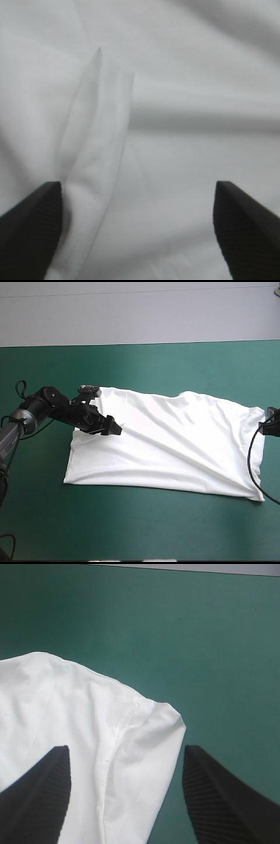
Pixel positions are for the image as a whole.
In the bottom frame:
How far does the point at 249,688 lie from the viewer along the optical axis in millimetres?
450

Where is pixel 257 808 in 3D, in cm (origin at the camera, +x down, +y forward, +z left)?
(2.6, 7.7, -3.0)

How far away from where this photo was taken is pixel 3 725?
15.06 inches

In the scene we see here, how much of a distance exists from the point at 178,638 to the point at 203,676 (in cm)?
8.7

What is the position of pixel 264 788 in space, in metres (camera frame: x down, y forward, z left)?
(0.103, 0.372, -0.151)

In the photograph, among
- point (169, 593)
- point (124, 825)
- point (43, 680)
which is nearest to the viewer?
point (124, 825)

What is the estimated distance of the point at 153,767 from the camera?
368 mm

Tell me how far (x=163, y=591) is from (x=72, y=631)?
0.201m

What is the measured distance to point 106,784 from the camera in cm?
34.8

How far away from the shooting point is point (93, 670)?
453 millimetres

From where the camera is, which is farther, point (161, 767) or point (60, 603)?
point (60, 603)

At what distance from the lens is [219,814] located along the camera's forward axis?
0.085 m

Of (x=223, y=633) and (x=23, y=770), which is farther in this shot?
(x=223, y=633)

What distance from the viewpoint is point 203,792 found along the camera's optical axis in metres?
0.099

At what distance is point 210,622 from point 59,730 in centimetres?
32.5

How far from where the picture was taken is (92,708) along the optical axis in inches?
16.35

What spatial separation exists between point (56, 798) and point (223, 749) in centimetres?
32.7

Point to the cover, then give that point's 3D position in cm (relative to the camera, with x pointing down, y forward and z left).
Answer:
[69,721], at (2.5, 39.9, 9.8)
